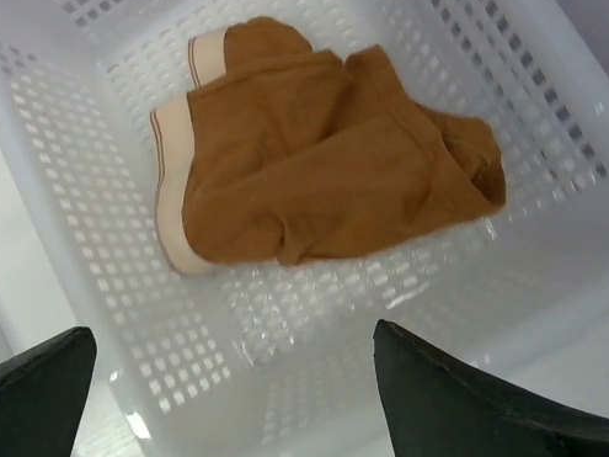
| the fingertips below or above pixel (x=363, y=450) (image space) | above |
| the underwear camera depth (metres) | 0.28 |
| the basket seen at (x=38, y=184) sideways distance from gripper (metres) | left 0.11 |
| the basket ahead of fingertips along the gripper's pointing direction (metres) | 0.13 |
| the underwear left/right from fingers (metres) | right 0.05 |
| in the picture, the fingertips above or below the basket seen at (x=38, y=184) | below |
